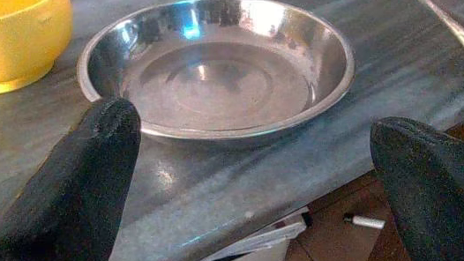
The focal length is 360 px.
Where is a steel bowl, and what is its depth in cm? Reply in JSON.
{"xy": [221, 70], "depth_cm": 24.6}
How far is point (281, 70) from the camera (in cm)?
24.4
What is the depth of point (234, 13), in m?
0.269
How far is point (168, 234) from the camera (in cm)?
15.0
